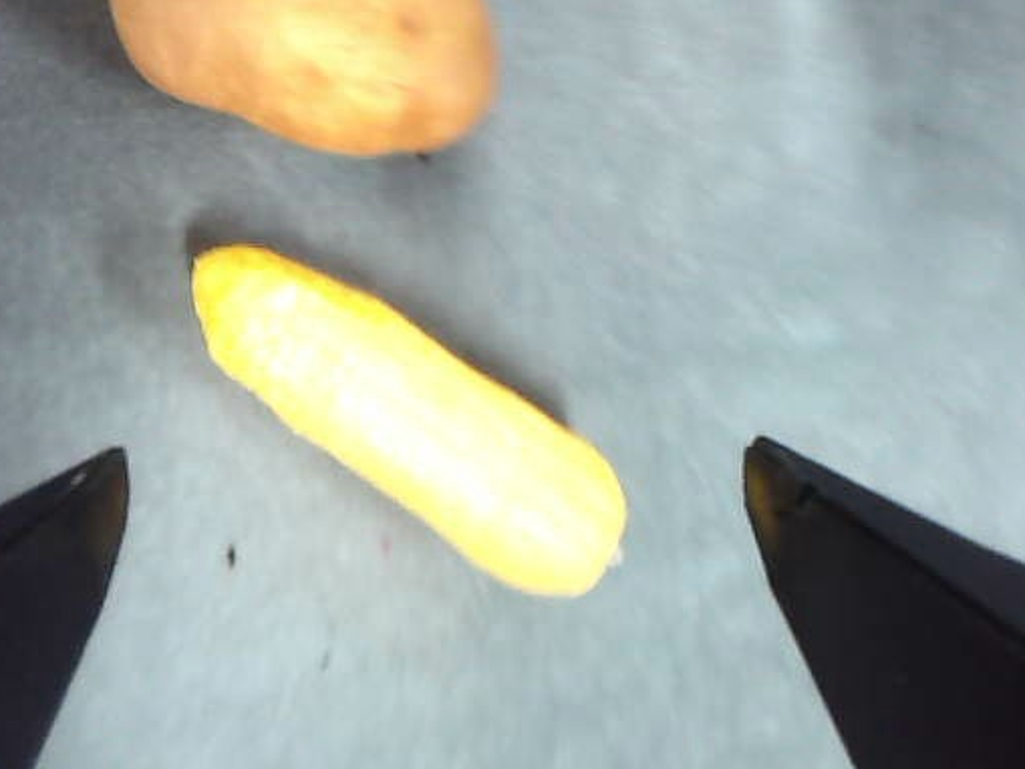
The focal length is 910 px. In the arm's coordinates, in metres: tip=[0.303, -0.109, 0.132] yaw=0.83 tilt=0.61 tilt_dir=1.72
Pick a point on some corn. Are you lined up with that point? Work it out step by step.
Corn: pixel (407, 417)
Spot straight below the gripper: (255, 432)
Error right in the image ~ 0.029 m
Error up in the image ~ 0.004 m
Image right, in the arm's axes = (cos(yaw), sin(yaw)) = (cos(0.83), sin(0.83)) = (0.675, 0.738)
Image up, in the arm's axes = (-sin(yaw), cos(yaw)) = (-0.738, 0.675)
Move = error right * image right + error up * image up = 0.029 * (0.675, 0.738) + 0.004 * (-0.738, 0.675) = (0.017, 0.024) m
Goal = tip + move = (0.303, -0.109) + (0.017, 0.024) = (0.320, -0.085) m
Distance to move = sqrt(0.017**2 + 0.024**2) = 0.029 m
Lined up (within 0.02 m)? 0.029 >= 0.02, so no
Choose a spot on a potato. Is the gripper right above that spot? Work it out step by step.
Potato: pixel (307, 11)
Spot straight below the gripper: (255, 432)
Error right in the image ~ -0.002 m
Error up in the image ~ 0.094 m
Image right, in the arm's axes = (cos(yaw), sin(yaw)) = (cos(0.83), sin(0.83)) = (0.675, 0.738)
Image up, in the arm's axes = (-sin(yaw), cos(yaw)) = (-0.738, 0.675)
Move = error right * image right + error up * image up = -0.002 * (0.675, 0.738) + 0.094 * (-0.738, 0.675) = (-0.071, 0.062) m
Goal = tip + move = (0.303, -0.109) + (-0.071, 0.062) = (0.232, -0.047) m
Distance to move = sqrt((-0.071)**2 + 0.062**2) = 0.094 m
Lined up (within 0.02 m)? 0.094 >= 0.02, so no
